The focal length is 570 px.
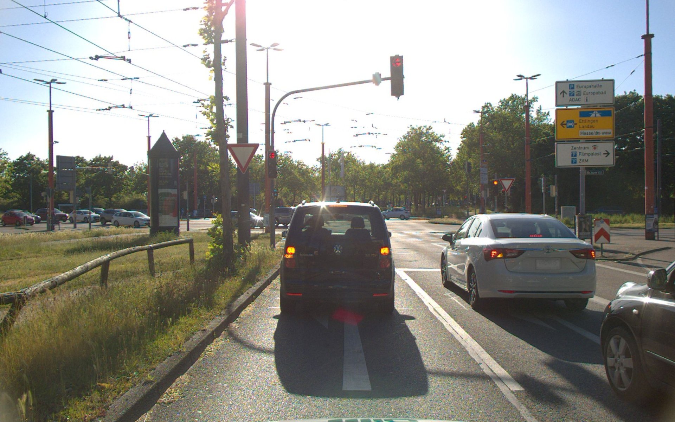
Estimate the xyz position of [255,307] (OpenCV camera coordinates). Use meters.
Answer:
(-1.36, 1.49, 8.82)

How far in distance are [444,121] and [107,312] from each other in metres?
30.0

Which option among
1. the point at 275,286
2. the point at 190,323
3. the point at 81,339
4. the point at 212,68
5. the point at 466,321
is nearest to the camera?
the point at 81,339

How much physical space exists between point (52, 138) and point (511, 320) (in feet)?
168

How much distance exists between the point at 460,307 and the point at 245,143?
25.4 ft

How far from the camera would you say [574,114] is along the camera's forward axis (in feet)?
73.4

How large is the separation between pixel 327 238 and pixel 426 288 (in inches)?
103

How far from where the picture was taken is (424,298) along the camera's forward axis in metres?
9.97

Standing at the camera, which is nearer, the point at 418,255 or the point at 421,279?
the point at 421,279

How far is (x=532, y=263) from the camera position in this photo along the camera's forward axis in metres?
8.24

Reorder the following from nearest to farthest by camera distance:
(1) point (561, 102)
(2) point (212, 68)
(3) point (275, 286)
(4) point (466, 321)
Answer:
(4) point (466, 321), (3) point (275, 286), (2) point (212, 68), (1) point (561, 102)

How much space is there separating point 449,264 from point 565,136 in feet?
44.2

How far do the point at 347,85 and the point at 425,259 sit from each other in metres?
5.74

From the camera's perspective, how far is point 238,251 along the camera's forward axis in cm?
1295

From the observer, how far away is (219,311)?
771 centimetres

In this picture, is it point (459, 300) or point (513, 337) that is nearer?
point (513, 337)

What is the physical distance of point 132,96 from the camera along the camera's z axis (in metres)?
21.8

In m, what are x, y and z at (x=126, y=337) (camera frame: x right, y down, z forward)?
(-2.29, 1.31, 5.99)

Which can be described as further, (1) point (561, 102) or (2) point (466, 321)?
(1) point (561, 102)

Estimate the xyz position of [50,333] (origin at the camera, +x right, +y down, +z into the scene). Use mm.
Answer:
(-2614, 1076, 5073)

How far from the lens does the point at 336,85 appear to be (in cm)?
1758

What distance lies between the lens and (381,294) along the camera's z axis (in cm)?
799

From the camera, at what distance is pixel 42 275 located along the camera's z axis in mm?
12612
